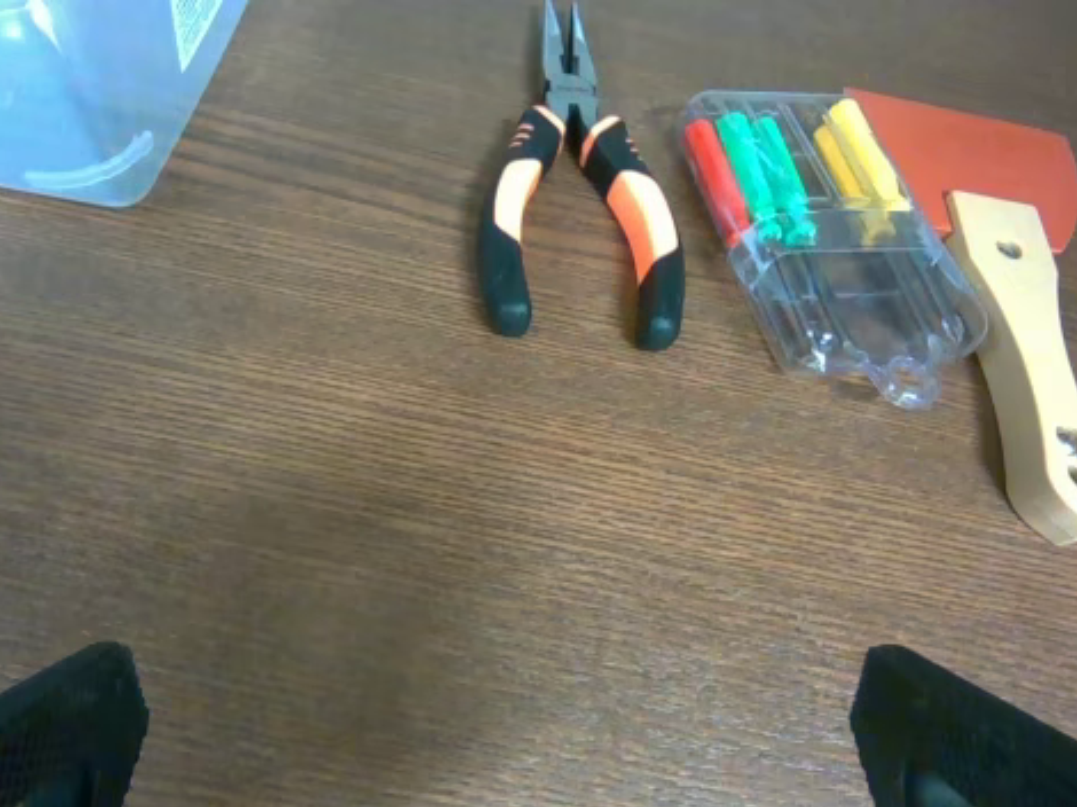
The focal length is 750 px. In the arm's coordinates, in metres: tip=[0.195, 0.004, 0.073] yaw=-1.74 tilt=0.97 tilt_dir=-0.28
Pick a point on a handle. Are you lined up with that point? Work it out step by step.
Handle: at (1064, 484)
Where the gripper would land if lowered vertically: (433, 750)
Offset right in the image ≈ 0.175 m
Offset up in the image ≈ 0.073 m
Image right, in the arm's axes = (cos(yaw), sin(yaw)) = (cos(-1.74), sin(-1.74)) = (-0.168, -0.986)
Image up, in the arm's axes = (-sin(yaw), cos(yaw)) = (0.986, -0.168)
Move = offset right × image right + offset up × image up = 0.175 × (-0.168, -0.986) + 0.073 × (0.986, -0.168) = (0.043, -0.185) m
New position = tip + move = (0.195, 0.004) + (0.043, -0.185) = (0.238, -0.181) m
Distance to move = √(0.043² + (-0.185)²) = 0.190 m
Lined up (within 0.02 m)? 0.190 ≥ 0.02, so no
